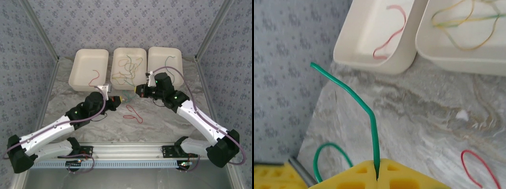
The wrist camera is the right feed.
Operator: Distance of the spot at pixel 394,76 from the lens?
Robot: Close to 45.9 cm.
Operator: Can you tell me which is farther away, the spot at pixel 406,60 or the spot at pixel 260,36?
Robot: Probably the spot at pixel 260,36.
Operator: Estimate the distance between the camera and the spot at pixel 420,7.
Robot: 39.0 cm from the camera.
